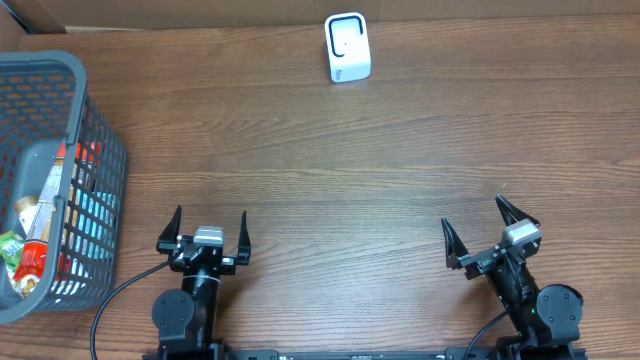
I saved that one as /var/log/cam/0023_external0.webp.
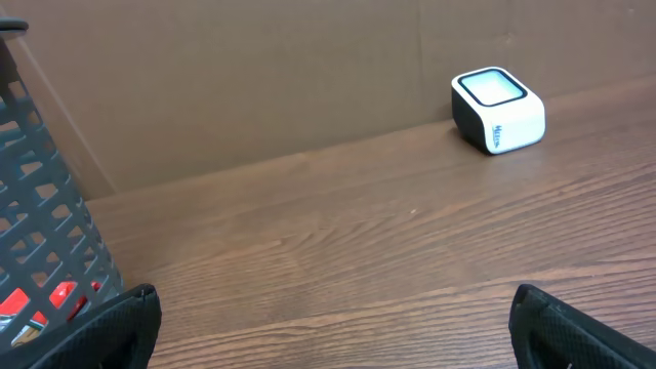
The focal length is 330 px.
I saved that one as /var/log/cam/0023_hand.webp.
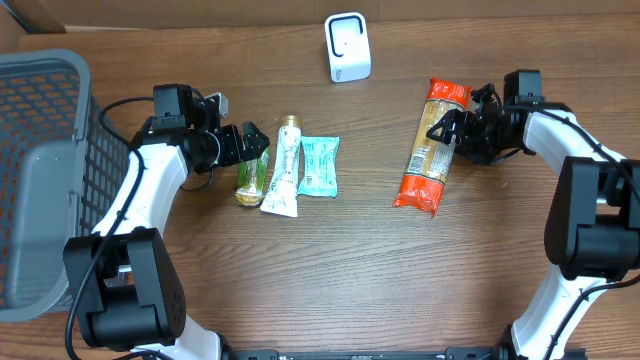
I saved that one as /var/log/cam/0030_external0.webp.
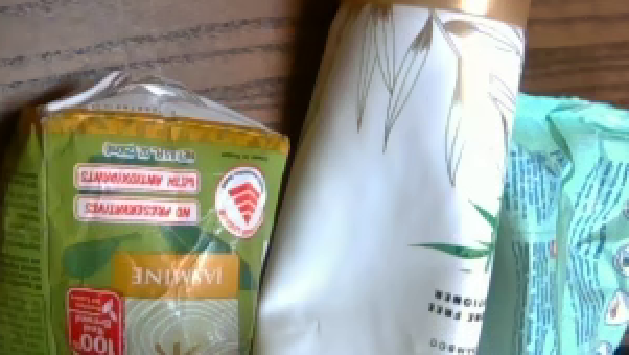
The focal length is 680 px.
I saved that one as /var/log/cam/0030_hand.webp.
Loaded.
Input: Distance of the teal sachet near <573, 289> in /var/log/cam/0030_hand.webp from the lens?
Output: About 22.1 cm
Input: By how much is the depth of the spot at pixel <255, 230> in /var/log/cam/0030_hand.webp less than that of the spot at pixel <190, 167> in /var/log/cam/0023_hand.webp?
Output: 50.2 cm
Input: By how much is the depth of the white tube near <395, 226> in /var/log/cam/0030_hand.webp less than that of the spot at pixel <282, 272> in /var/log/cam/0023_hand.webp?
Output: 19.3 cm
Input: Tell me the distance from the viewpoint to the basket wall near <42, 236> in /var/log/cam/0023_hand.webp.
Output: About 24.7 cm
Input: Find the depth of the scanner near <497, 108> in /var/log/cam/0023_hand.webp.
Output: About 44.3 cm
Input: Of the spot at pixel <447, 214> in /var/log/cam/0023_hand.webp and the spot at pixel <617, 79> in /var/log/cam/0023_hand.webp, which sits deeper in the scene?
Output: The spot at pixel <617, 79> in /var/log/cam/0023_hand.webp
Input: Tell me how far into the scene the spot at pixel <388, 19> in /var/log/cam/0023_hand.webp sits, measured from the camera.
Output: About 52.4 cm
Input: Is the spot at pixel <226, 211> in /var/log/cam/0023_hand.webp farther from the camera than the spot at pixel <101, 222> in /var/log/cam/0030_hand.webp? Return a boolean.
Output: True
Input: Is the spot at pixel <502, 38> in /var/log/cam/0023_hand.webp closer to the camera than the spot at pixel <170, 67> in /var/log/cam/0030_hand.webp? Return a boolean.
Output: False
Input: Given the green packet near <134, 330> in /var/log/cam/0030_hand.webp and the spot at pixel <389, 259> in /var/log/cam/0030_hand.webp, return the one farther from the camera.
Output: The spot at pixel <389, 259> in /var/log/cam/0030_hand.webp
